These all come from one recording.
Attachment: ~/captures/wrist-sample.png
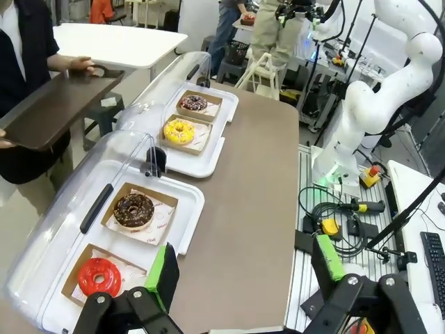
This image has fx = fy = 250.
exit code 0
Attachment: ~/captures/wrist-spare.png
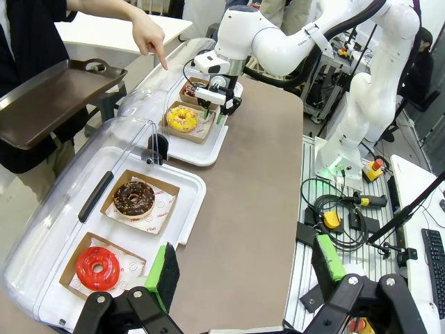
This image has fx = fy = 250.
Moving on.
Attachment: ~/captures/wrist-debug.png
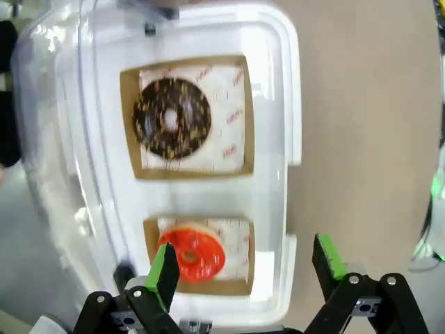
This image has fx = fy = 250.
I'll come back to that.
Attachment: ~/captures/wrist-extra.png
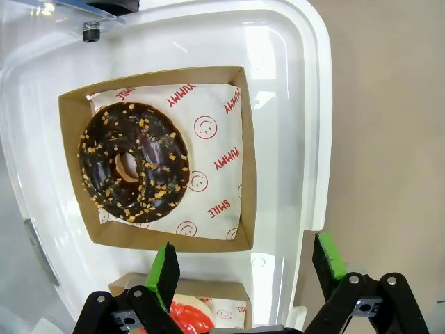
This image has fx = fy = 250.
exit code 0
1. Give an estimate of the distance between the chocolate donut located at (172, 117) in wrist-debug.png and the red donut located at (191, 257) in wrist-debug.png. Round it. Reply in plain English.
The 3D distance between the chocolate donut located at (172, 117) in wrist-debug.png and the red donut located at (191, 257) in wrist-debug.png comes to 19 cm.
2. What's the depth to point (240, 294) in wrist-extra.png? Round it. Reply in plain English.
The camera sees point (240, 294) in wrist-extra.png at a depth of 21 cm.
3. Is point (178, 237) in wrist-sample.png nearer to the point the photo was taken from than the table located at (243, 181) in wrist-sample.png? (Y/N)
Y
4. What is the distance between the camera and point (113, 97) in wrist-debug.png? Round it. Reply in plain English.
Point (113, 97) in wrist-debug.png is at a depth of 30 cm.
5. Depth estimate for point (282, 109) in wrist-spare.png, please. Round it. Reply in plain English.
The estimated depth of point (282, 109) in wrist-spare.png from the camera is 92 cm.
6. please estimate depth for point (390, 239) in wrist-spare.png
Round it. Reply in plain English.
The distance from the camera to point (390, 239) in wrist-spare.png is 80 cm.
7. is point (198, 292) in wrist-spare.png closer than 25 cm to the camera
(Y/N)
N
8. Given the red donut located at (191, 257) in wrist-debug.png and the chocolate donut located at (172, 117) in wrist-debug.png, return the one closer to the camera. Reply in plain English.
Comparing how far the red donut located at (191, 257) in wrist-debug.png and the chocolate donut located at (172, 117) in wrist-debug.png are from the camera, the nearer is the chocolate donut.
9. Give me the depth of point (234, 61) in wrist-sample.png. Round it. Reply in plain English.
The range from the camera to point (234, 61) in wrist-sample.png is 231 cm.
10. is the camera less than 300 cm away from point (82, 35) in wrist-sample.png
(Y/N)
Y
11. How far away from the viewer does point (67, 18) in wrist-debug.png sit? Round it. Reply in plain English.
The estimated depth of point (67, 18) in wrist-debug.png from the camera is 25 cm.
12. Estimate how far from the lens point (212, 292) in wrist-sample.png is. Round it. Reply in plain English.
In camera coordinates, point (212, 292) in wrist-sample.png has a depth of 49 cm.
